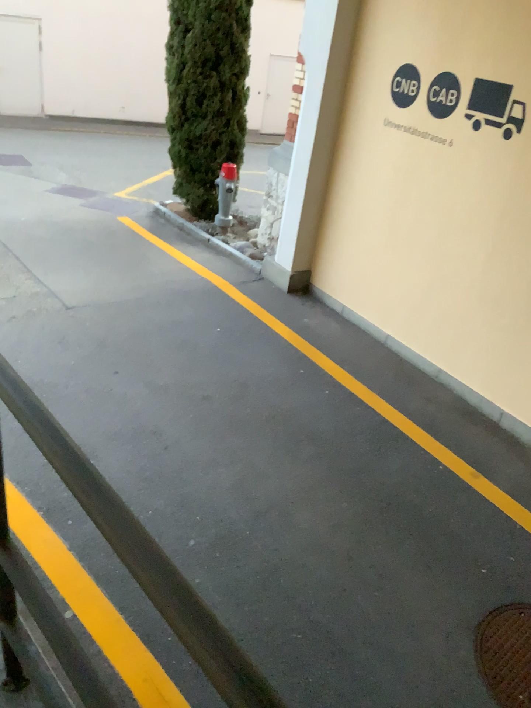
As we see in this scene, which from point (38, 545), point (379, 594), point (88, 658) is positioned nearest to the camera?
point (88, 658)

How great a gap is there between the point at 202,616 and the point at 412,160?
475 cm

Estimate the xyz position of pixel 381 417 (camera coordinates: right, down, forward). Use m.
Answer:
(0.84, 0.51, 4.23)

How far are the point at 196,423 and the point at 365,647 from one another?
175 cm

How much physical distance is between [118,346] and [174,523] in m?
1.87

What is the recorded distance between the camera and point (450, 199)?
4516mm

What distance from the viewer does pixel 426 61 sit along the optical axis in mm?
4555

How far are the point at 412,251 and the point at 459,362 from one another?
99 cm

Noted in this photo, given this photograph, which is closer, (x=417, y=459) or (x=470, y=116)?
(x=417, y=459)

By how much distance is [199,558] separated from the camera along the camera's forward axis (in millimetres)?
2914

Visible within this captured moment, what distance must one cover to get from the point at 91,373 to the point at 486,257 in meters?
2.98

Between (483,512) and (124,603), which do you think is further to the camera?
(483,512)

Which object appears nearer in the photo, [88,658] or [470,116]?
[88,658]

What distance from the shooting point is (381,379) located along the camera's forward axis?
4.69 metres

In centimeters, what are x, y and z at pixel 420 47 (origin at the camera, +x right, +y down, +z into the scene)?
(121, -233, 459)

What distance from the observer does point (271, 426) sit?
157 inches

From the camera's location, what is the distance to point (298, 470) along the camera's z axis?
11.9 feet

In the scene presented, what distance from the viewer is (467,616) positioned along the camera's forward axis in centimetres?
286

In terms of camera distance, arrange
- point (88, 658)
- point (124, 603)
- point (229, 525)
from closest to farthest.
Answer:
point (88, 658) → point (124, 603) → point (229, 525)

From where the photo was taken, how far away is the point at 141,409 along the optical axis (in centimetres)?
390

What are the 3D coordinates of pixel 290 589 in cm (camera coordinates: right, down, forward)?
(12, 117, 285)

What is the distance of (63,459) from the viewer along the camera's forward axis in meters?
0.78

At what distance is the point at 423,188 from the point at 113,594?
12.3 feet
